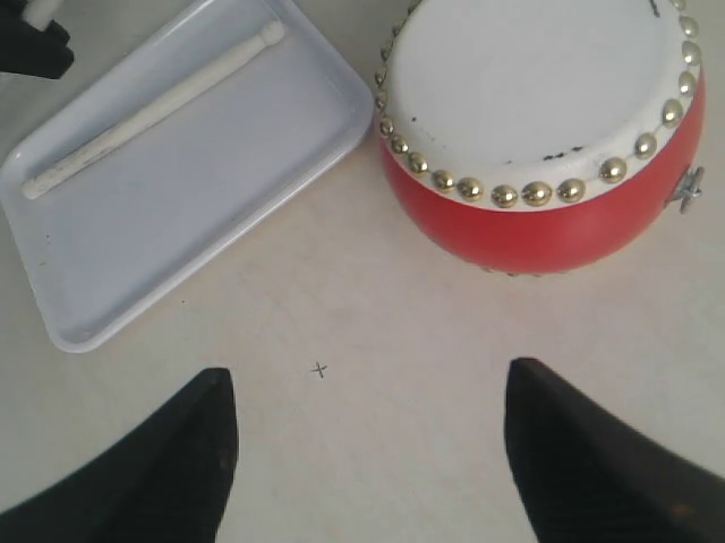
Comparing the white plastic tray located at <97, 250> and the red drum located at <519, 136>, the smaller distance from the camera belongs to the red drum.
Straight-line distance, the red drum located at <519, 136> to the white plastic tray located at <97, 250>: 11.9 inches.
